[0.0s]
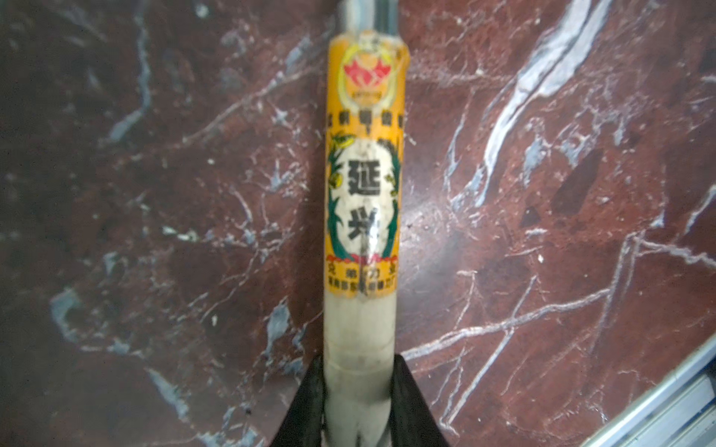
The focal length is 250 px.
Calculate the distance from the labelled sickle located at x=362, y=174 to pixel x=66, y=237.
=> The vector from the labelled sickle located at x=362, y=174 to pixel x=66, y=237 has a length of 3.5 in.
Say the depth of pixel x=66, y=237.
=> Measured from the camera, pixel x=66, y=237 is 2.9 in away.
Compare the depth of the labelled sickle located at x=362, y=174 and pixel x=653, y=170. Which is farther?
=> Out of the labelled sickle located at x=362, y=174 and pixel x=653, y=170, the one further from the camera is pixel x=653, y=170.
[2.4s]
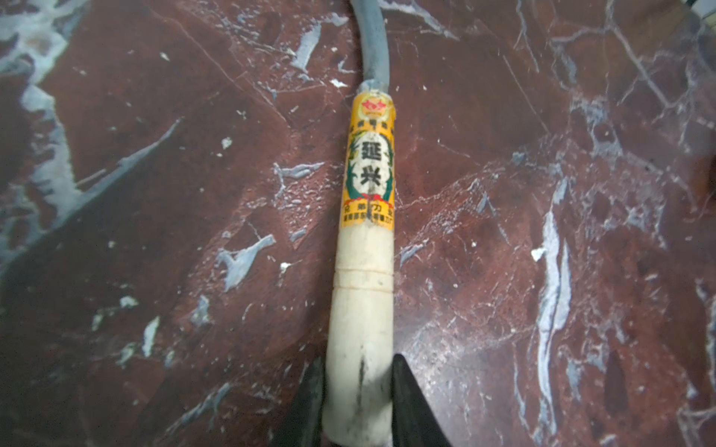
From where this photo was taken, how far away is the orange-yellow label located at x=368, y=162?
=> As far as I can tell, the orange-yellow label located at x=368, y=162 is 4.1 in from the camera.
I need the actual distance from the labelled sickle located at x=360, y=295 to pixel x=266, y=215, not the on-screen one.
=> Taking depth into account, the labelled sickle located at x=360, y=295 and pixel x=266, y=215 are 2.1 in apart.
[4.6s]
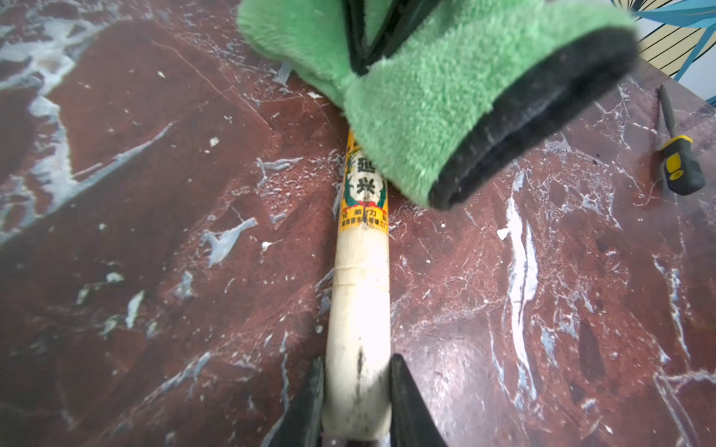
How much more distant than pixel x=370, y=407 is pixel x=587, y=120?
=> From the viewpoint, pixel x=587, y=120 is farther than pixel x=370, y=407 by approximately 5.6 in.
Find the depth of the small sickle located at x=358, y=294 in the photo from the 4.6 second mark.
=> Seen from the camera, the small sickle located at x=358, y=294 in the photo from the 4.6 second mark lies at a depth of 3.6 in.
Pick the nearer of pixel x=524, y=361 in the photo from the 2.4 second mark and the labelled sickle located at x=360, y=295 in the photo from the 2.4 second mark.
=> Between pixel x=524, y=361 in the photo from the 2.4 second mark and the labelled sickle located at x=360, y=295 in the photo from the 2.4 second mark, the lens is nearest to the labelled sickle located at x=360, y=295 in the photo from the 2.4 second mark.
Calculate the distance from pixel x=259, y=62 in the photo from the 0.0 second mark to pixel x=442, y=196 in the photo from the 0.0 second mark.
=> The estimated distance from pixel x=442, y=196 in the photo from the 0.0 second mark to pixel x=259, y=62 in the photo from the 0.0 second mark is 2.8 in.
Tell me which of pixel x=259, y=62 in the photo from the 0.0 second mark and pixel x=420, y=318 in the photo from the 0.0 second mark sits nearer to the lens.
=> When pixel x=259, y=62 in the photo from the 0.0 second mark and pixel x=420, y=318 in the photo from the 0.0 second mark are compared by distance to the camera, the closer is pixel x=259, y=62 in the photo from the 0.0 second mark.
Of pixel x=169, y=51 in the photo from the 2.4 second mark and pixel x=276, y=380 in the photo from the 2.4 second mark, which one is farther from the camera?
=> Comparing pixel x=169, y=51 in the photo from the 2.4 second mark and pixel x=276, y=380 in the photo from the 2.4 second mark, the more distant object is pixel x=169, y=51 in the photo from the 2.4 second mark.
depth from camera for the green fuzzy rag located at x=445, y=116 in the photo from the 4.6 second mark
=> The photo places the green fuzzy rag located at x=445, y=116 in the photo from the 4.6 second mark at a depth of 3.4 in.
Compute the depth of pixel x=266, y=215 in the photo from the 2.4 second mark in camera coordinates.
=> The photo places pixel x=266, y=215 in the photo from the 2.4 second mark at a depth of 4.4 in.
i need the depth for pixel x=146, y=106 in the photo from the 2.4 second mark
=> Pixel x=146, y=106 in the photo from the 2.4 second mark is at a depth of 4.4 in.
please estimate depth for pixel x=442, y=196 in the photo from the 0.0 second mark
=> The camera is separated from pixel x=442, y=196 in the photo from the 0.0 second mark by 3.6 in.
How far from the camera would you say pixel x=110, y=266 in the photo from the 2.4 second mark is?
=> The camera is separated from pixel x=110, y=266 in the photo from the 2.4 second mark by 3.7 in.
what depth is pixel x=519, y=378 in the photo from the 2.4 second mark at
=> Pixel x=519, y=378 in the photo from the 2.4 second mark is at a depth of 4.6 in.
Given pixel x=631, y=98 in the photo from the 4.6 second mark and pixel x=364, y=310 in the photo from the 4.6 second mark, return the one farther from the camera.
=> Of pixel x=631, y=98 in the photo from the 4.6 second mark and pixel x=364, y=310 in the photo from the 4.6 second mark, the more distant from the viewpoint is pixel x=631, y=98 in the photo from the 4.6 second mark.
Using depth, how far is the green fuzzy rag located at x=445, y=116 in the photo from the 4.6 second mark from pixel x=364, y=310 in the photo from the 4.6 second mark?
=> The real-world distance between the green fuzzy rag located at x=445, y=116 in the photo from the 4.6 second mark and pixel x=364, y=310 in the photo from the 4.6 second mark is approximately 2.7 in.
